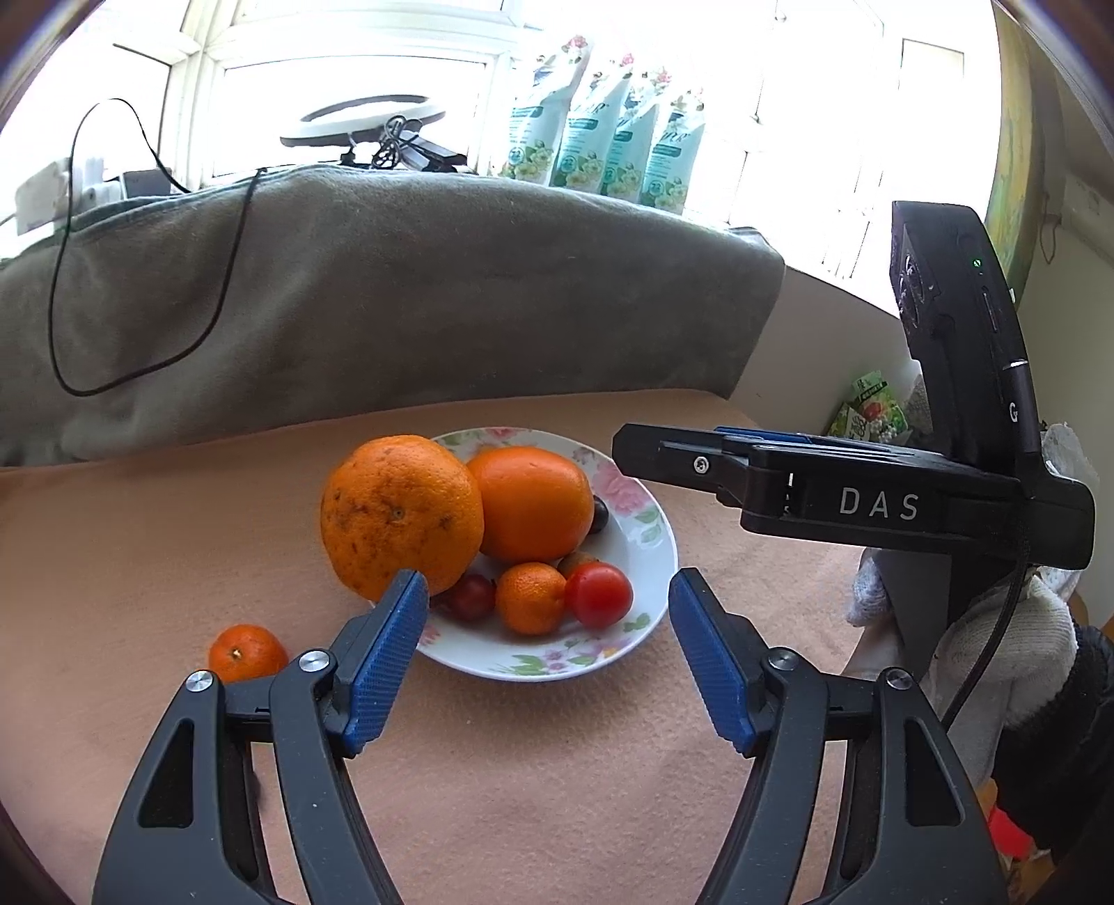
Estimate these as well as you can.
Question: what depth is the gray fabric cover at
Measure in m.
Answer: about 0.231 metres

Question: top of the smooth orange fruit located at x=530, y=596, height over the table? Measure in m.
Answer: about 0.034 metres

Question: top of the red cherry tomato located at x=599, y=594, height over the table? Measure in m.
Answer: about 0.043 metres

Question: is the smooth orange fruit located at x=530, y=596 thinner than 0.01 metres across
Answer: no

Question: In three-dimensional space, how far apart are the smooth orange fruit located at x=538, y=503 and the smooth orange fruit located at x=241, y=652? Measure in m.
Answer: about 0.158 metres

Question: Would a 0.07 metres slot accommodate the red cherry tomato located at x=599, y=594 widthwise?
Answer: yes

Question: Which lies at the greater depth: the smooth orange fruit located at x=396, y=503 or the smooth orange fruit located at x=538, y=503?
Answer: the smooth orange fruit located at x=538, y=503

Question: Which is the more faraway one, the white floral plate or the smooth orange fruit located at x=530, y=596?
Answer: the white floral plate

